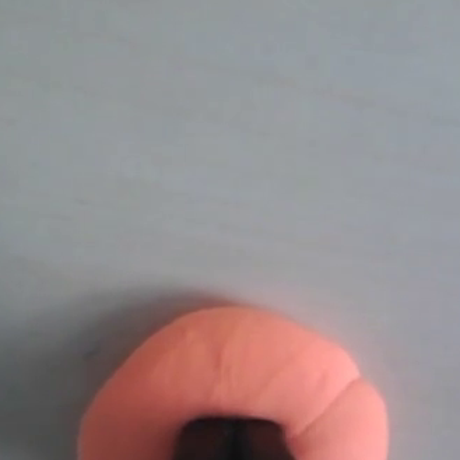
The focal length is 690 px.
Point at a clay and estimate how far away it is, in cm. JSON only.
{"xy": [243, 376], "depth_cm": 11.0}
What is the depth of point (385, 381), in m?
0.12
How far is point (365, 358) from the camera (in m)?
0.12
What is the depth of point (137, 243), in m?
0.12
